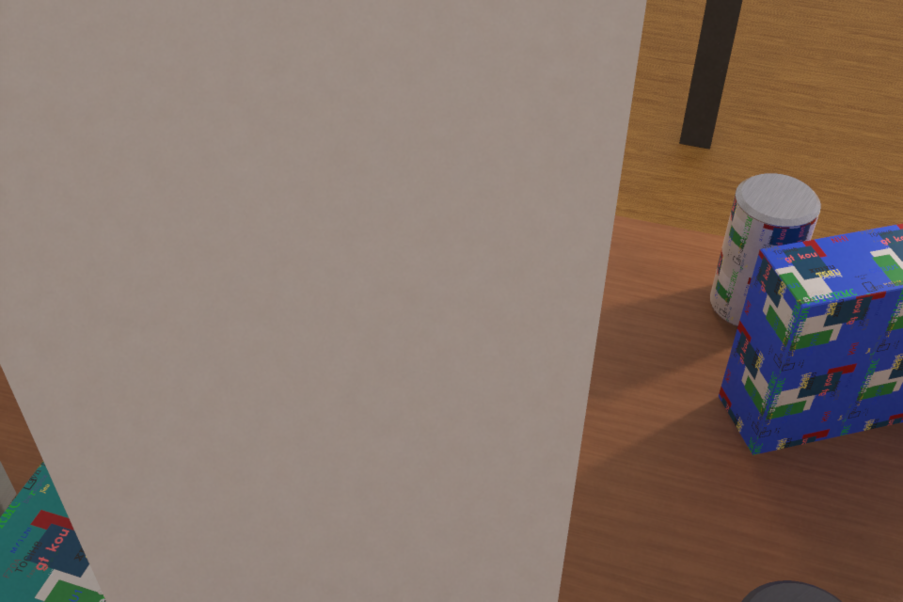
Of the can near (755, 228) and pixel (7, 155), is the latter farther from the camera? Write 1 for yes and 0 for no. Answer: 0
Compute the depth difference, pixel (863, 308) minus pixel (50, 356). (in centimetres) Number only. Answer: 34.9
How far does pixel (322, 249) lie from the point of view of this shot? (in centimetres) Number only. Answer: 30.5
Work out how far pixel (717, 310) is from the camera's viewpoint. (in centimetres) Number only. Answer: 88.3
is the camera less than 100 cm away from pixel (656, 181)
Write 1 for yes and 0 for no. Answer: 0
In three-dimensional space, how far apart are pixel (50, 356) and the can near (755, 228)? (in centimetres) Number only. Answer: 59.8
